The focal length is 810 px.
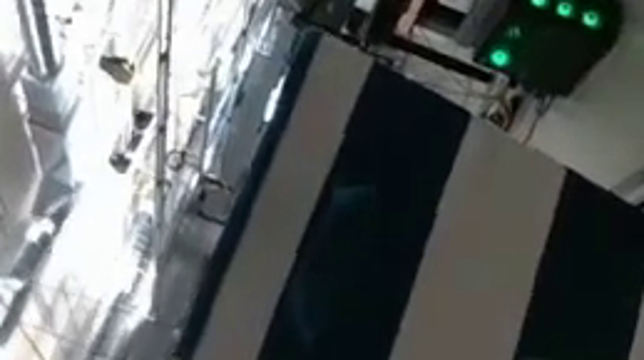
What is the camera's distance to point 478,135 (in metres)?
0.471

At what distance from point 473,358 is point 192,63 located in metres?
4.800

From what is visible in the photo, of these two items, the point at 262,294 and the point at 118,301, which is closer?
the point at 262,294

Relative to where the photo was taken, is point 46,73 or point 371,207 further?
point 46,73

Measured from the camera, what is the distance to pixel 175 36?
16.555 ft

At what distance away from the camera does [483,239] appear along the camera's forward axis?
447mm

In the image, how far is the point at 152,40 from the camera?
16.879ft

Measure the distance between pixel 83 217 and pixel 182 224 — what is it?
2.141 feet

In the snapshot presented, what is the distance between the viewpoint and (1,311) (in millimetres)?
4992

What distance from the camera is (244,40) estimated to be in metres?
4.984

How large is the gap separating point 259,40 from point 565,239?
4.616m

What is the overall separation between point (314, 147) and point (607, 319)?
18.9cm

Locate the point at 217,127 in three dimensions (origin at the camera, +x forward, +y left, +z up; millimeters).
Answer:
(5117, 661, 320)

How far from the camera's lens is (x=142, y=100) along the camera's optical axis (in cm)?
524.0

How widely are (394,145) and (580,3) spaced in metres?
3.119

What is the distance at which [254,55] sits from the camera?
16.367 feet

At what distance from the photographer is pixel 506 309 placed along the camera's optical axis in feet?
1.429

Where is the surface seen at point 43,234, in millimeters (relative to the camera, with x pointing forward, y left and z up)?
(5168, 1814, -357)

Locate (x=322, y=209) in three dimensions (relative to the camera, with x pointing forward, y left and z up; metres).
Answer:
(0.425, 0.000, -0.016)

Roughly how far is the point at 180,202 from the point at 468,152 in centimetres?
488.0
